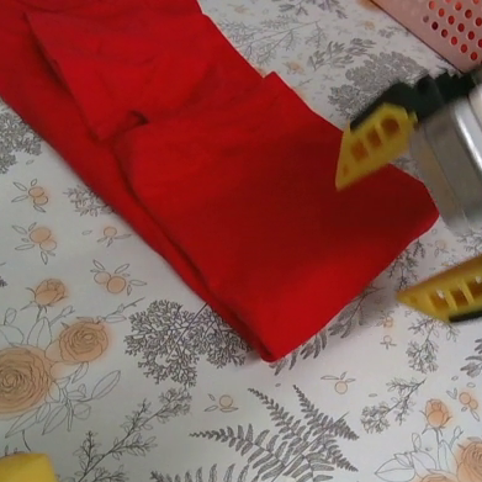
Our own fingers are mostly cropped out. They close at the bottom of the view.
1. If I wanted my jaws lined up with the red cloth seen at (202, 148), how far would I slide sideways?
Left: 6.4 centimetres.
2. Would the red cloth seen at (202, 148) remain out ahead of the end effector after it moves 10 centimetres forward? Reply YES or NO.
YES.
3. The red cloth seen at (202, 148) relative to the end effector axis, up/down, as seen from the wrist camera?
Up: 1.5 centimetres.
